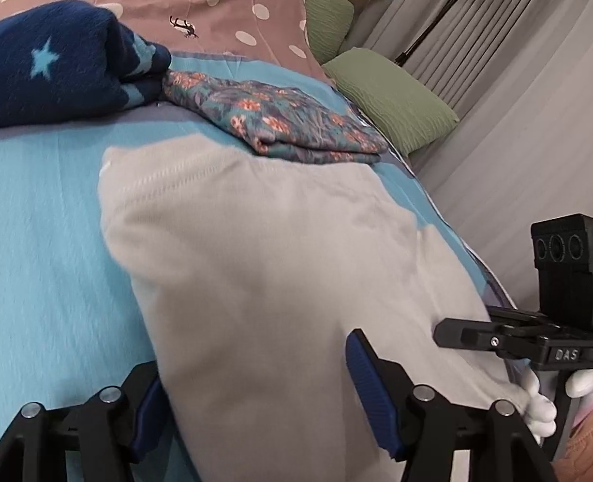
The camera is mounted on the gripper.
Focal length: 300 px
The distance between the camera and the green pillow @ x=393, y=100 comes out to 91.5 cm.
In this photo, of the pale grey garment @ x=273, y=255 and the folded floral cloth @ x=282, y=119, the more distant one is the folded floral cloth.
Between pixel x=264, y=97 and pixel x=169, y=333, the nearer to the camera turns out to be pixel x=169, y=333.
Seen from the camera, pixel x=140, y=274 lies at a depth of 9.7 cm.
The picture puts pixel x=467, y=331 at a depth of 15.4 cm.
